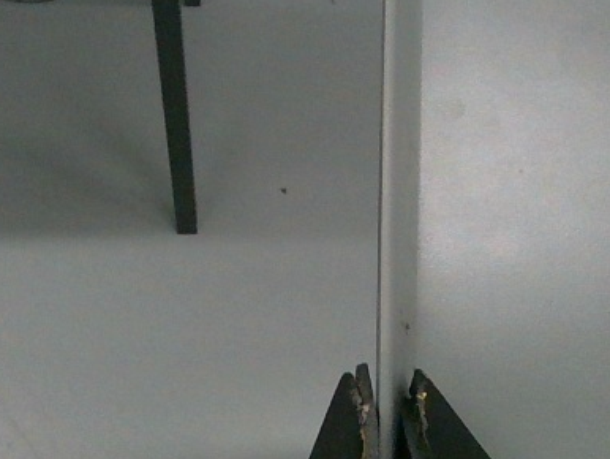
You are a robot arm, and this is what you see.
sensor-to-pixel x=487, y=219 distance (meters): 0.110
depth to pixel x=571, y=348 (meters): 0.106
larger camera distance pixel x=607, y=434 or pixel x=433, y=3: pixel x=433, y=3
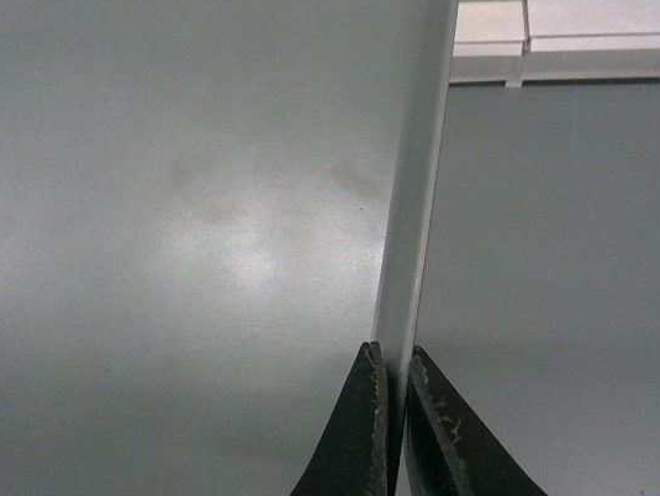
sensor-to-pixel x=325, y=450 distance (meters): 0.070
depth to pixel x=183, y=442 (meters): 0.110
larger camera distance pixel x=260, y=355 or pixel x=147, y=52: pixel x=147, y=52
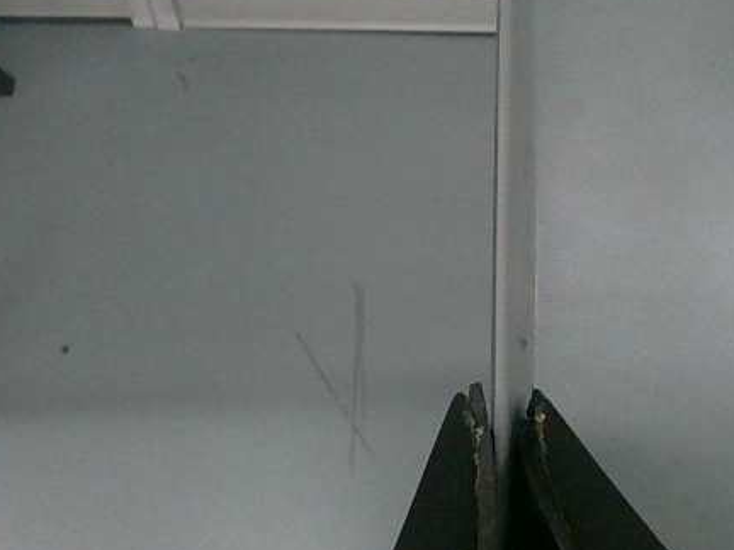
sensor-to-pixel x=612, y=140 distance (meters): 0.113
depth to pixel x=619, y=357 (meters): 0.104
